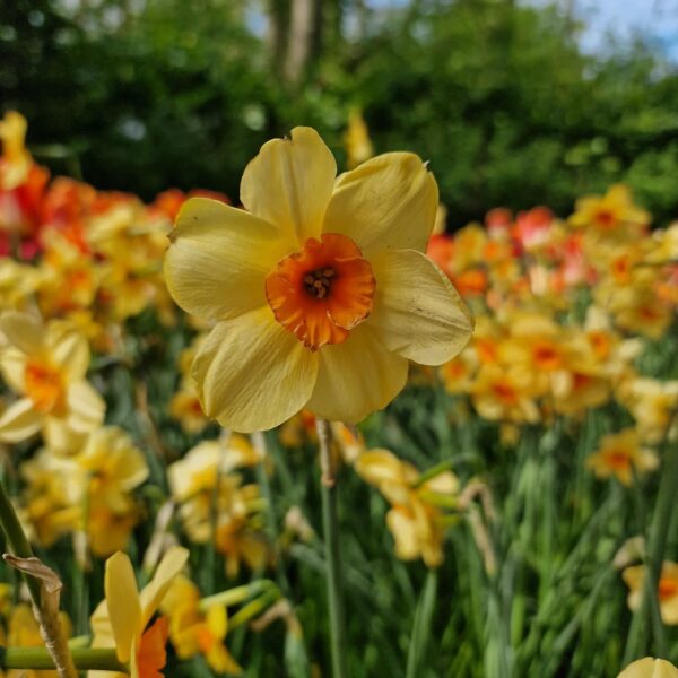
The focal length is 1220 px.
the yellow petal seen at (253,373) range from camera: 300 millimetres
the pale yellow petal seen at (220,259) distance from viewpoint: 303 millimetres
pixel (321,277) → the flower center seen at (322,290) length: 4 millimetres
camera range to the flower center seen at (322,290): 318 millimetres
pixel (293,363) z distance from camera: 305 millimetres
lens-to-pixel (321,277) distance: 318 millimetres
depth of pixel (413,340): 301 millimetres
